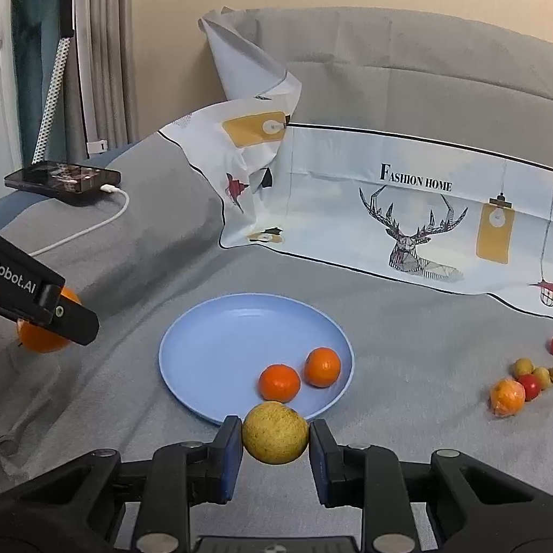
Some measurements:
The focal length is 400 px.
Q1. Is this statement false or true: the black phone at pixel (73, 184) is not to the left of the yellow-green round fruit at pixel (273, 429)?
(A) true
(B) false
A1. (B) false

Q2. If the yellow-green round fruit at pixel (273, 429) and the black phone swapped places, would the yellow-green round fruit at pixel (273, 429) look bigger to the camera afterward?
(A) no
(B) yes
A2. (A) no

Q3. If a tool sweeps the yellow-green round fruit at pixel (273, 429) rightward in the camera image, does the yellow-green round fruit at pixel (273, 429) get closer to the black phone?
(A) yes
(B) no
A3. (B) no

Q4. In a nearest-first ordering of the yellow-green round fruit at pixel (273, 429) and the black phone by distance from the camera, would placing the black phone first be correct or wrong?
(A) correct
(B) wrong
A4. (B) wrong

